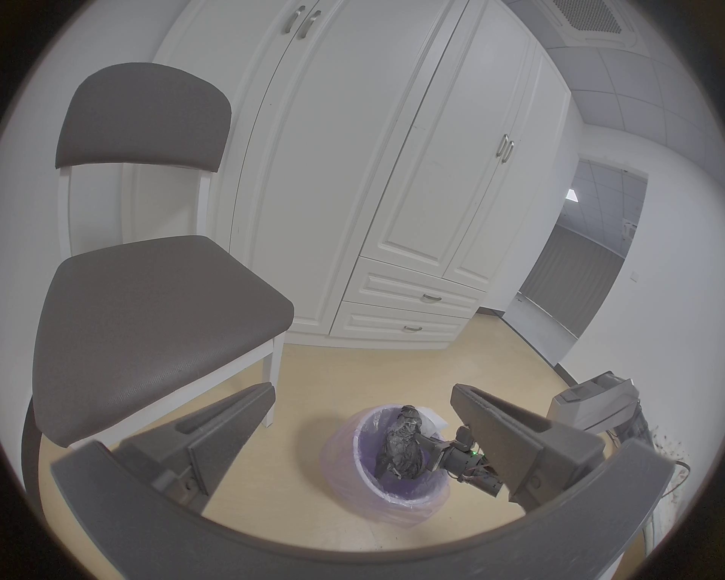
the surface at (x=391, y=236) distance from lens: 63.8 cm
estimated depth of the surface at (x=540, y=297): 405.7 cm
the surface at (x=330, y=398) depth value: 63.4 cm
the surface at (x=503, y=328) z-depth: 197.0 cm
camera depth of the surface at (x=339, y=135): 43.0 cm
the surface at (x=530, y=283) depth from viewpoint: 454.5 cm
